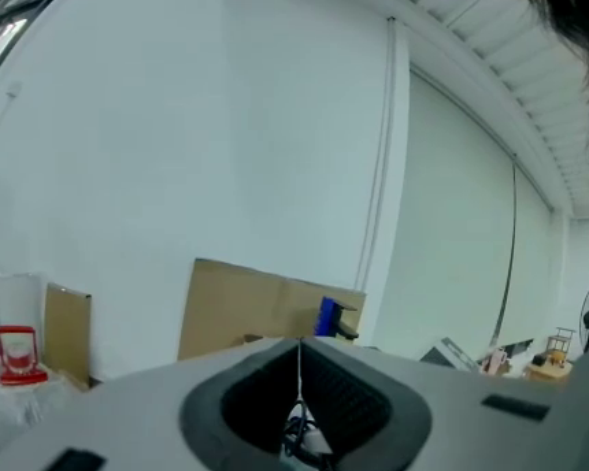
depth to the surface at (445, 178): 111.3 cm
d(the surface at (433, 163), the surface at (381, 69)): 62.9 cm
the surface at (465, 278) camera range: 113.7 cm
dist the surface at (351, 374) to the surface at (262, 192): 65.8 cm
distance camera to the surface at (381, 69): 86.2 cm
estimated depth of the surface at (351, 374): 6.6 cm
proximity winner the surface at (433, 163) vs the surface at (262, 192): The surface at (262, 192)
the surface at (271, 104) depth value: 70.2 cm
